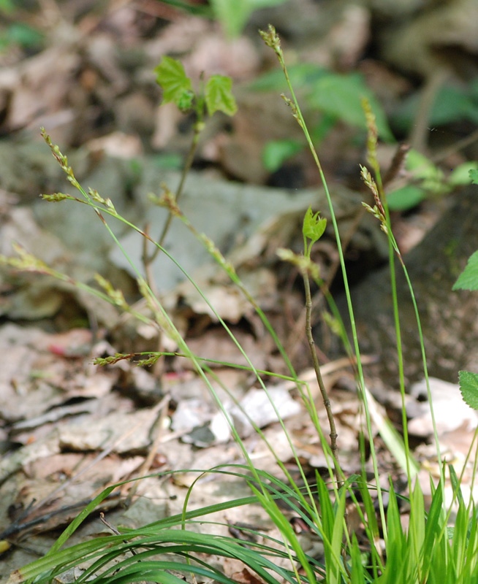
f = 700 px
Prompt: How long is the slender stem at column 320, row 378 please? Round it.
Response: Estimated 3 inches.

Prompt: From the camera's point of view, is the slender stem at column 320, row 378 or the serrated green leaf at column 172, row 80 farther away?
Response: The serrated green leaf, I'd say.

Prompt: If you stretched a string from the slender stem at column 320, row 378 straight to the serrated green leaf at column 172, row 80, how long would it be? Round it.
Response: About 7 inches apart.

